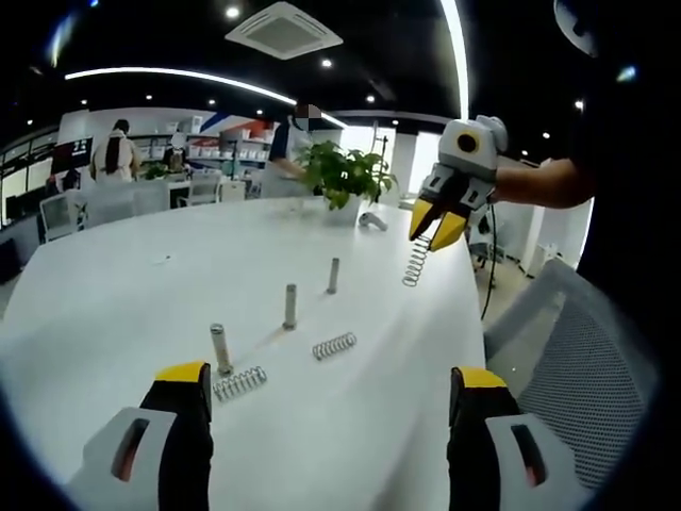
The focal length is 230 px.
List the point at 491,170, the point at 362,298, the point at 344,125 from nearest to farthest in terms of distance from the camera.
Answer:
the point at 491,170, the point at 362,298, the point at 344,125

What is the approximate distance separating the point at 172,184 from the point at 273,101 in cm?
357.0

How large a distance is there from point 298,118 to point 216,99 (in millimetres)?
3999

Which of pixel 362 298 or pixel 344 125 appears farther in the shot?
pixel 344 125

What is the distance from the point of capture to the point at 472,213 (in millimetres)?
200

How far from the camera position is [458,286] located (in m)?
0.455

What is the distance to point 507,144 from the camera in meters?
0.179

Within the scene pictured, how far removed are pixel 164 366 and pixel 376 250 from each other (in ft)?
1.798

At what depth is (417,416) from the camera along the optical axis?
163mm

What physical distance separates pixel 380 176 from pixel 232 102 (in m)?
4.895

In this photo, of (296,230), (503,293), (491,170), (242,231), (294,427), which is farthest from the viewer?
(503,293)

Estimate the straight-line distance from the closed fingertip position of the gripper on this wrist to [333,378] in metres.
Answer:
0.103

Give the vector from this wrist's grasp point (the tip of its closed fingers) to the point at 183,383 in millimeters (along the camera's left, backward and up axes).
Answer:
(70, 45, 6)

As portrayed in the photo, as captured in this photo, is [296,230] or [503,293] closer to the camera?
[296,230]

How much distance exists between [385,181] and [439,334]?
2.474 feet

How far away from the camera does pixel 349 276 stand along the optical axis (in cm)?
43.6

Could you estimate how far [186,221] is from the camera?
2.149ft

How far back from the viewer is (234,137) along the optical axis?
3.151 meters

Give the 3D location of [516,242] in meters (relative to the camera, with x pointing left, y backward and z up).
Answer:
(-3.872, -3.709, 0.470)

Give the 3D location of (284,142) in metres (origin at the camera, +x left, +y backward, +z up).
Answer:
(0.340, -1.277, 0.788)

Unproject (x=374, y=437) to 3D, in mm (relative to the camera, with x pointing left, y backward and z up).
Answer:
(-30, -143, -142)

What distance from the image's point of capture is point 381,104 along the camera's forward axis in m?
3.946

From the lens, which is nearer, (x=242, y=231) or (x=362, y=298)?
(x=362, y=298)

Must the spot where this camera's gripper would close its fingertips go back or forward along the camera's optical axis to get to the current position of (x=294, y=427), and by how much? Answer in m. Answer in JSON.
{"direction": "forward", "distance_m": 0.029}

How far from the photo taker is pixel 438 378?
21.0 cm

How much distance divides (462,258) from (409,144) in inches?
187.88

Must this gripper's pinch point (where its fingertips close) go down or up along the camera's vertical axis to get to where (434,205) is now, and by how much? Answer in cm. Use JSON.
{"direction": "up", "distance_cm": 11.9}
